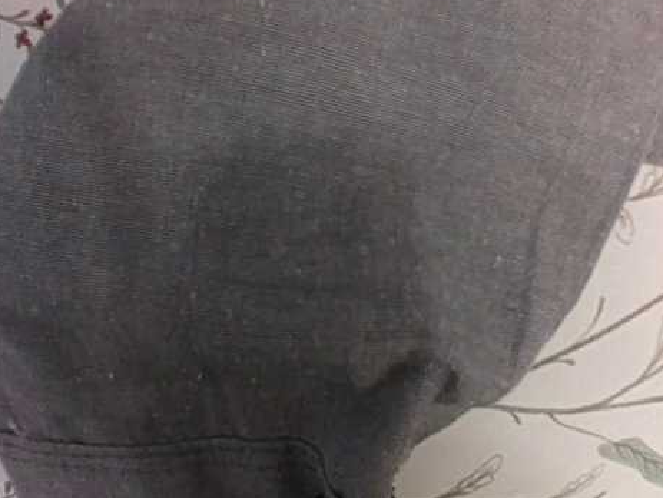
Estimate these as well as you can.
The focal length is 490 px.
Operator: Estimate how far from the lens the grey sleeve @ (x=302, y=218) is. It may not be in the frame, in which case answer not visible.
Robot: 3 in.
